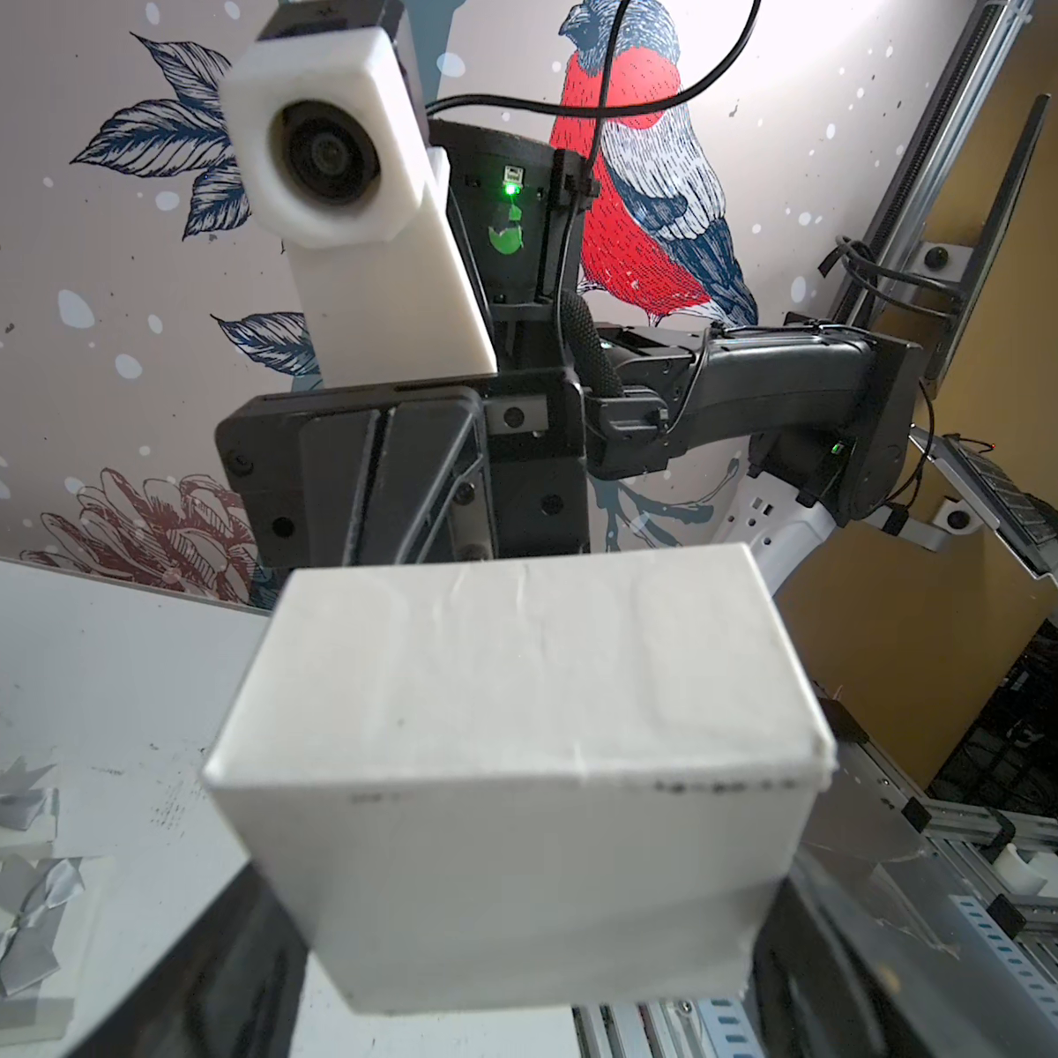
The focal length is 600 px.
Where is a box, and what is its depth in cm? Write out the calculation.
Pixel: (521, 762)
Opposite edges: (215, 799), (833, 764)
Span in the image = sqrt((833 - 215)**2 + (799 - 764)**2) = 619 px
Actual span ~ 6.9 cm
Distance from the camera = focal length * actual span / span in the image = 600 * 6.9 / 619 = 6.7 cm
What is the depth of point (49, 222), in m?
0.538
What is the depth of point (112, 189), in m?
0.536
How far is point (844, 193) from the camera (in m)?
0.664
